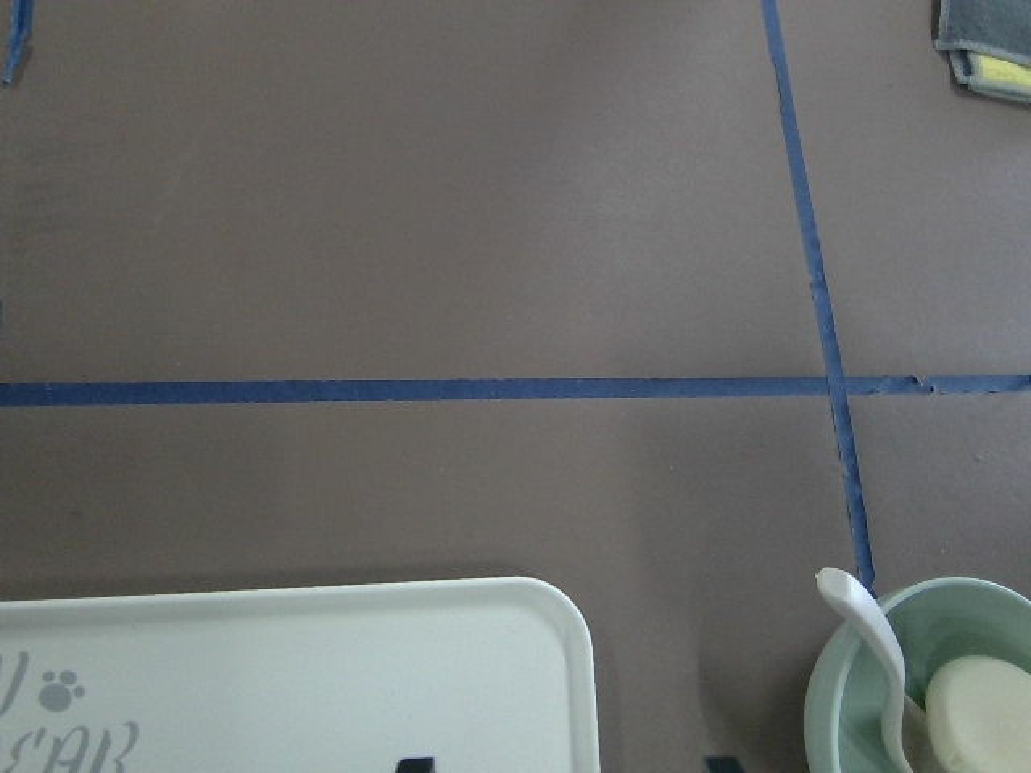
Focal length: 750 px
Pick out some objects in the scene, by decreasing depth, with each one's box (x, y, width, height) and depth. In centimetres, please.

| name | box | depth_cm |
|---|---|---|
| light green bowl | [804, 577, 227, 196] | 34.0 |
| cream round object | [926, 655, 105, 118] | 33.5 |
| white tray | [0, 578, 599, 195] | 32.5 |
| white spoon | [817, 568, 109, 205] | 30.0 |

